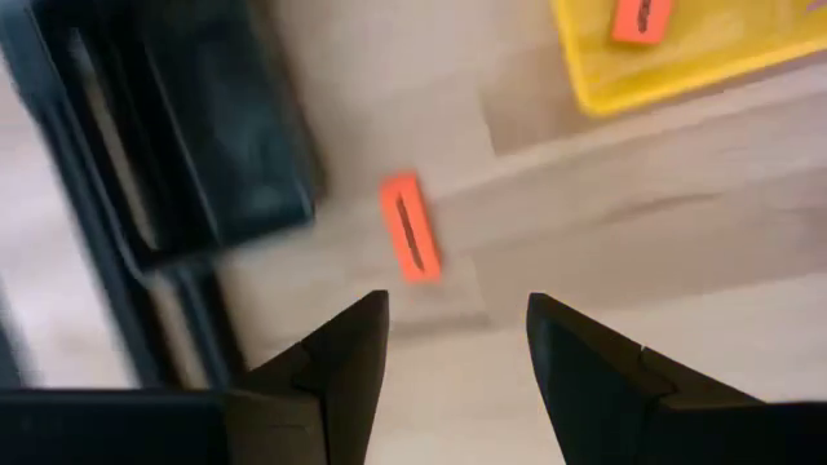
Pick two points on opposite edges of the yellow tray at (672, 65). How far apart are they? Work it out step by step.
Real span ≈ 9.9 cm
Opposite edges: (564, 58), (795, 58)
Apparent span = 795 - 564 = 231 px
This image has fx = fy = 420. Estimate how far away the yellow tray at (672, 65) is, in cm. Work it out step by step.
Distance = focal length * real span / apparent span = 420 * 9.9 / 231 = 18.0 cm
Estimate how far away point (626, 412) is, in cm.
6.3
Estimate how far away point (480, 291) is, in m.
0.237
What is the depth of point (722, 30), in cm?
19.0
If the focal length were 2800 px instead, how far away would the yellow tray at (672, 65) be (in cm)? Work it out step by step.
Distance = focal length * real span / apparent span = 2800 * 9.9 / 231 = 120.0 cm
